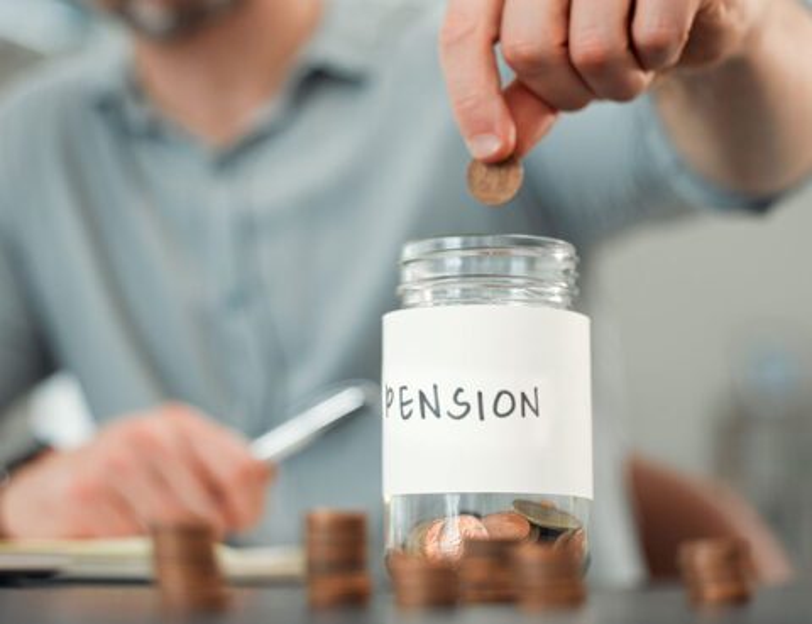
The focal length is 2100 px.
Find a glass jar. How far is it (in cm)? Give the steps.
Pixel: (488, 398)
Opposite edges: (481, 536), (491, 235)
Span in pixels = sqrt((491 - 481)^2 + (536 - 235)^2) = 301 px
Real span ≈ 9.9 cm
Distance = focal length * real span / span in pixels = 2100 * 9.9 / 301 = 69.1 cm
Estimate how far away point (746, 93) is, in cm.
92.2
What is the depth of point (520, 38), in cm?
69.2
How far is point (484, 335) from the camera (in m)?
0.681
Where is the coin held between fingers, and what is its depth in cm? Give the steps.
Pixel: (496, 181)
Opposite edges: (469, 186), (523, 175)
Span in pixels = sqrt((523 - 469)^2 + (186 - 175)^2) = 55 px
Real span ≈ 1.8 cm
Distance = focal length * real span / span in pixels = 2100 * 1.8 / 55 = 68.7 cm
